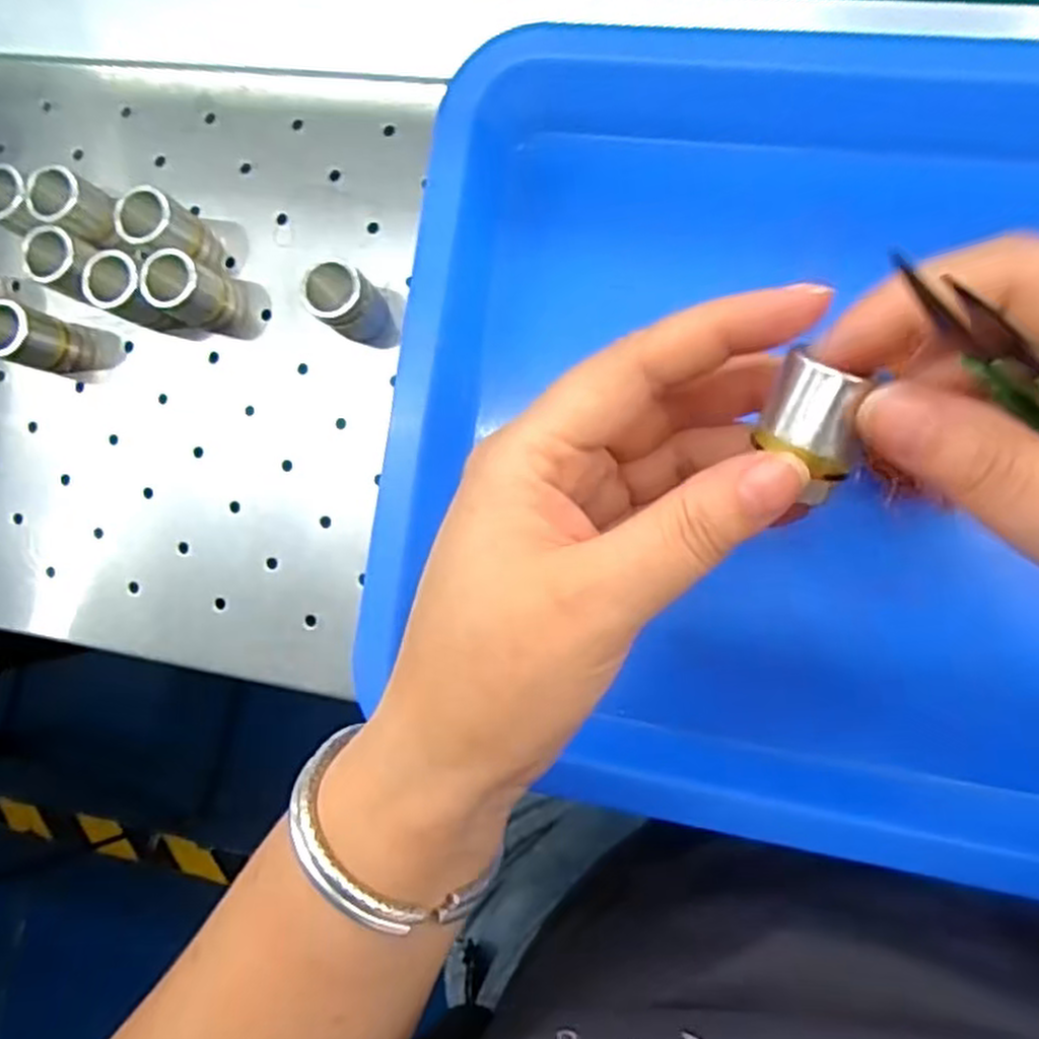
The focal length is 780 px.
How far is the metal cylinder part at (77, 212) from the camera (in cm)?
31.2
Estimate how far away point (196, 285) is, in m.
0.291
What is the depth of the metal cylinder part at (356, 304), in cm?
29.1
